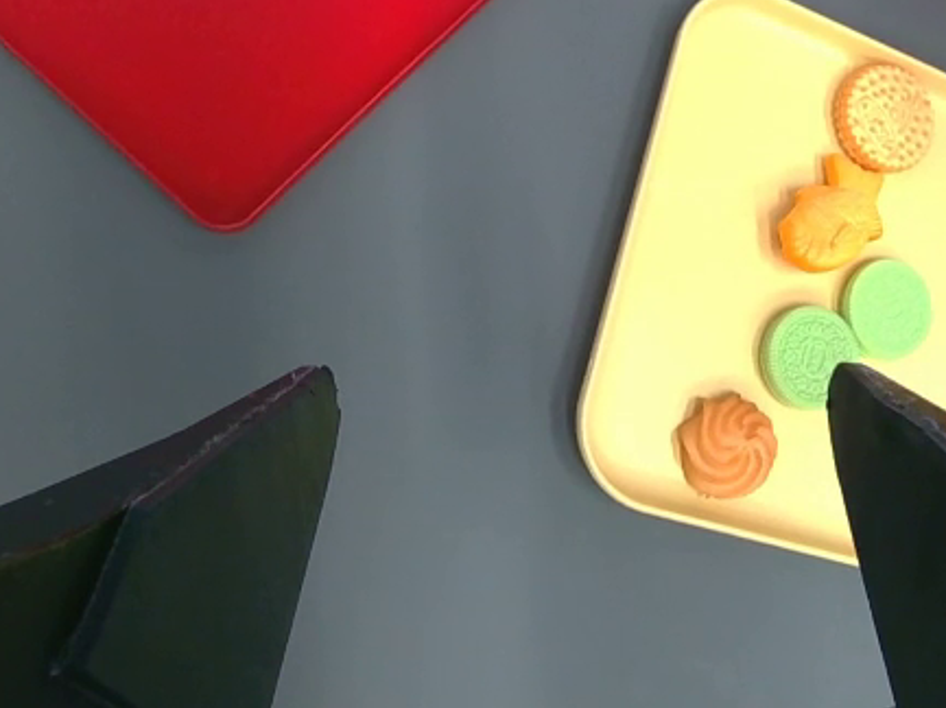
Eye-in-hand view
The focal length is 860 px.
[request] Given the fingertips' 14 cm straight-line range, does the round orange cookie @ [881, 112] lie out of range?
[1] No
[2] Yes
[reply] 2
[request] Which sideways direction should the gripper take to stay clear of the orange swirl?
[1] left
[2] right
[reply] 1
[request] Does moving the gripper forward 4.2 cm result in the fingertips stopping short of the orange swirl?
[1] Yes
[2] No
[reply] 1
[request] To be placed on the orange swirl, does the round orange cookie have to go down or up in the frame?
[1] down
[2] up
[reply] 1
